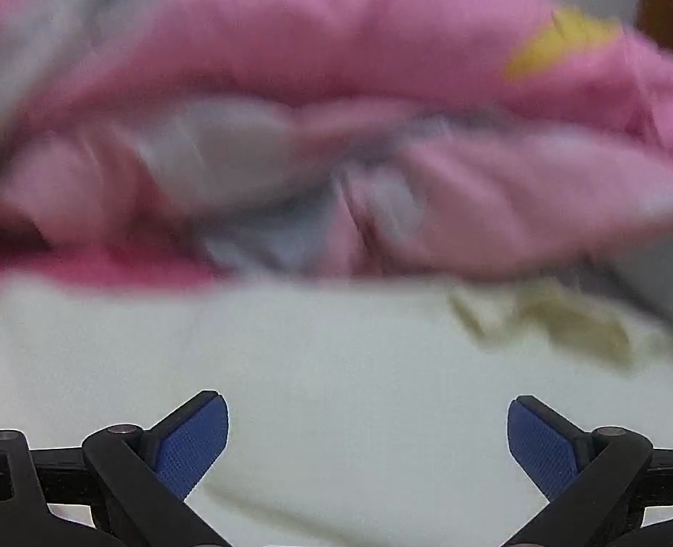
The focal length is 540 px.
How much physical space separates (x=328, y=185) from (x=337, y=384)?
0.518 ft

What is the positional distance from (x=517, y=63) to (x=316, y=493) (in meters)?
0.340

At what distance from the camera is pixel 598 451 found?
9.4 centimetres

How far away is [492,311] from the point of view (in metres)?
0.356

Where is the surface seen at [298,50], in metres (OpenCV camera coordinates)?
(-0.027, -0.152, 0.349)

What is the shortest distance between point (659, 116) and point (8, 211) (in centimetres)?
53.8

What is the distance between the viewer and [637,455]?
85mm

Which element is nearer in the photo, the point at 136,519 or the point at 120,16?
the point at 136,519

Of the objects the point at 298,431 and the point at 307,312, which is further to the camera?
the point at 307,312

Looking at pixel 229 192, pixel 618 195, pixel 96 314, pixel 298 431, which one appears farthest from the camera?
pixel 229 192

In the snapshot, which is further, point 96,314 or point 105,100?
point 105,100

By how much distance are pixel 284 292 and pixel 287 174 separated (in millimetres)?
91

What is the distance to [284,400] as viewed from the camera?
265mm

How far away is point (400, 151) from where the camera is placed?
1.231ft

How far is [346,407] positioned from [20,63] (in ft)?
0.998

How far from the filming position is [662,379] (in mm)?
333

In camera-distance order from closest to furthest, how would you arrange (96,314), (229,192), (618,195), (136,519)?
(136,519), (96,314), (618,195), (229,192)

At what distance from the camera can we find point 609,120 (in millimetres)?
413

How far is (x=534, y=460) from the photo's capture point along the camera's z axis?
11.8 centimetres

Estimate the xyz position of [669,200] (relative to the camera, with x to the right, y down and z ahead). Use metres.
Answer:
(0.229, -0.052, 0.322)

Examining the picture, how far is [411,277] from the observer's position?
1.286 ft

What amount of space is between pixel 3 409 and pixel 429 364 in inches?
9.15

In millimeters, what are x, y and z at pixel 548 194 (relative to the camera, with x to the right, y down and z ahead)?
(143, -54, 346)
